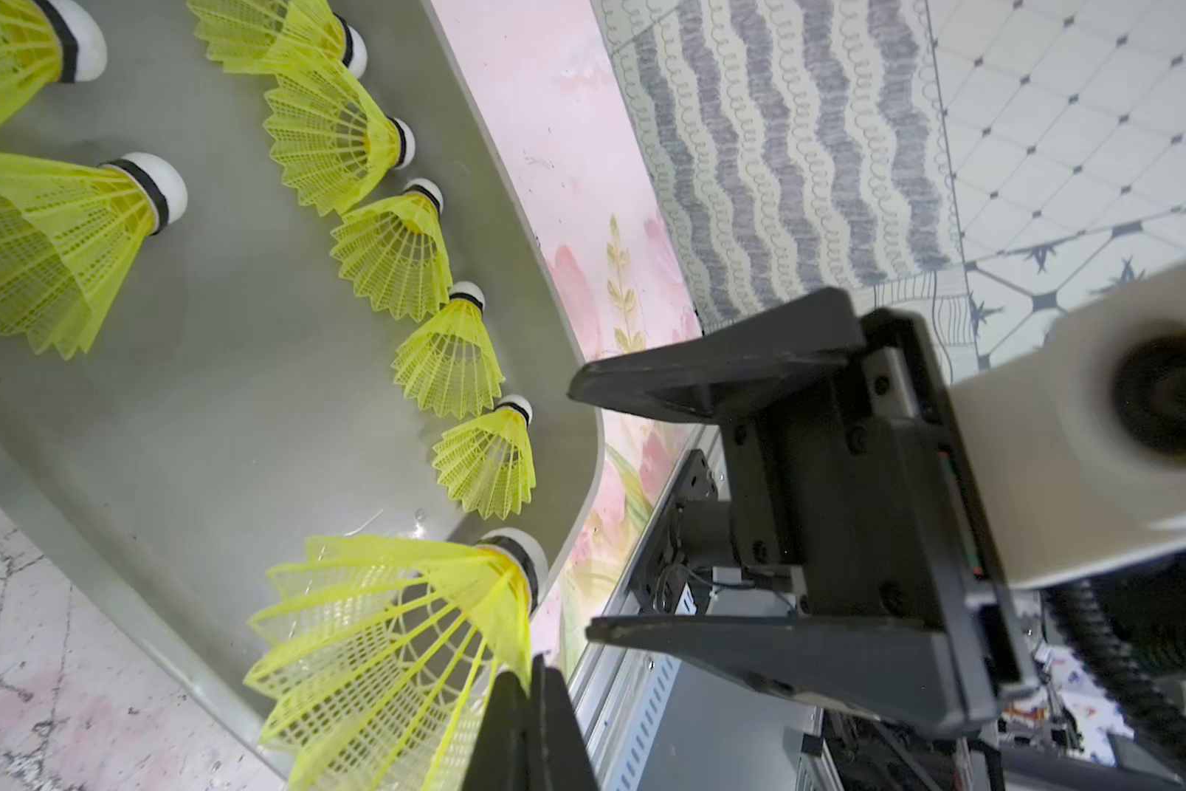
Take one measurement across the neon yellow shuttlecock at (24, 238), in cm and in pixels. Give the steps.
Physical size ~ 6.1 cm
Edge pixels: (20, 332), (29, 157)
Size in the image = sqrt((29 - 20)**2 + (332 - 157)**2) = 175 px
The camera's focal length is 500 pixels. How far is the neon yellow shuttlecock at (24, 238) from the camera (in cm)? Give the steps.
Distance from the camera = focal length * physical size / size in the image = 500 * 6.1 / 175 = 17.4 cm
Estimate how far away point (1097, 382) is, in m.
0.095
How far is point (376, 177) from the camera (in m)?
0.254
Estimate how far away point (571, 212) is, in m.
0.451
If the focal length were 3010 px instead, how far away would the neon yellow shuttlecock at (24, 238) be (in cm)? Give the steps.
Distance from the camera = focal length * physical size / size in the image = 3010 * 6.1 / 175 = 104.9 cm
